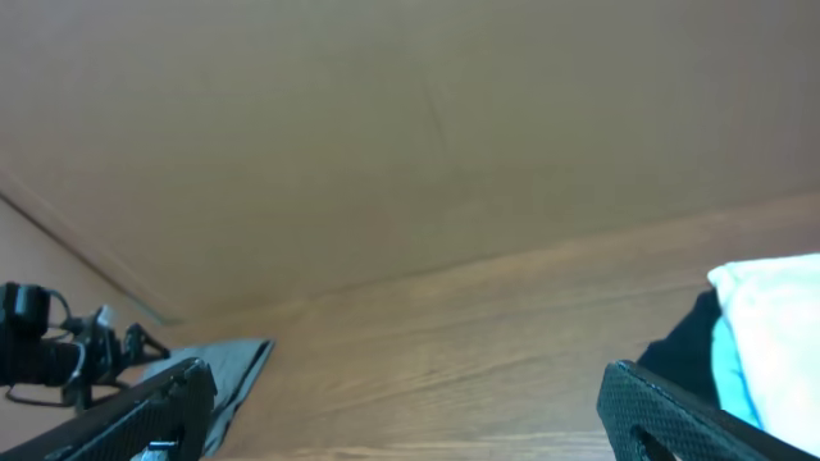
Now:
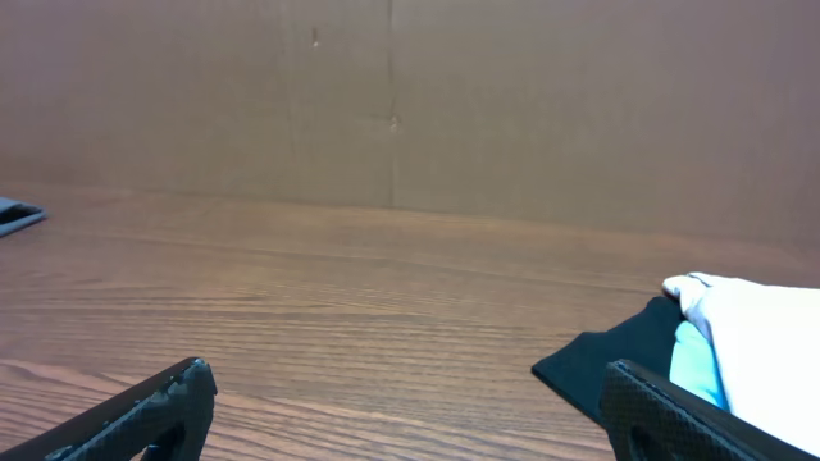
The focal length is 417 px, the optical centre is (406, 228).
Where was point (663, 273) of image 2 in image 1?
[708, 262]
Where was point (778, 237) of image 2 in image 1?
[814, 185]
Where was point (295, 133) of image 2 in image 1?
[403, 235]
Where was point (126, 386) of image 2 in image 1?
[397, 450]
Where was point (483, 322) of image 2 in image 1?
[582, 349]
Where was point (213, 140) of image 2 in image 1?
[349, 256]
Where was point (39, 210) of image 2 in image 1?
[269, 340]
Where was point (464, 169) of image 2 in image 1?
[532, 219]
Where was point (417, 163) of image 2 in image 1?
[495, 226]
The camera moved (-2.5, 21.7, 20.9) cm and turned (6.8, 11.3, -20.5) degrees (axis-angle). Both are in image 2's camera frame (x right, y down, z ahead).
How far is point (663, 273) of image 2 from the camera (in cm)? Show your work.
In image 1: (708, 262)
Lens distortion: small
With the camera's turn undone = (708, 262) rotated by (-6.8, -11.3, 20.5) degrees = (569, 388)
Parallax in y = 388 - 273 = 115 px
Pixels from centre = 388 - 228 = 160 px
Depth = (focal length * move down - pixels from centre * move ahead) / parallax = (417 * 21.7 - 160 * 20.9) / 115 = (9048.9 - 3344) / 115 = 5704.9 / 115 = 49.6 cm
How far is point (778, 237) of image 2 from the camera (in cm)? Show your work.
In image 1: (814, 185)
Lens distortion: small
With the camera's turn undone = (814, 185) rotated by (-6.8, -11.3, 20.5) degrees = (666, 349)
Parallax in x = 666 - 778 = -112 px
Pixels from centre = 666 - 406 = 260 px
Depth = (focal length * move right - pixels from centre * move ahead) / parallax = (417 * (-2.5) - 260 * 20.9) / (-112) = (-1042.5 - 5434) / (-112) = -6476.5 / (-112) = 57.8 cm
